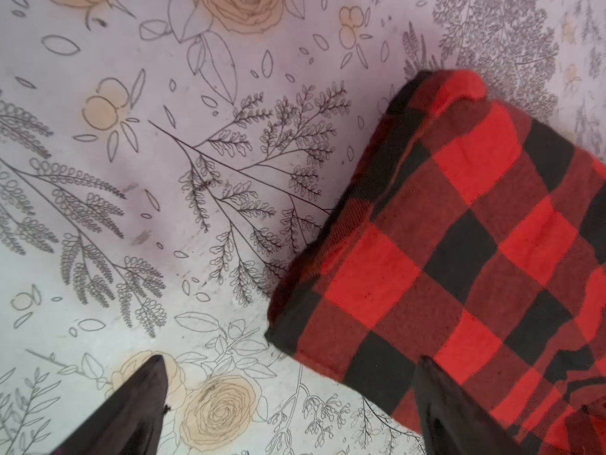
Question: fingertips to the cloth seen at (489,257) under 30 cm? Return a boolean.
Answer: True

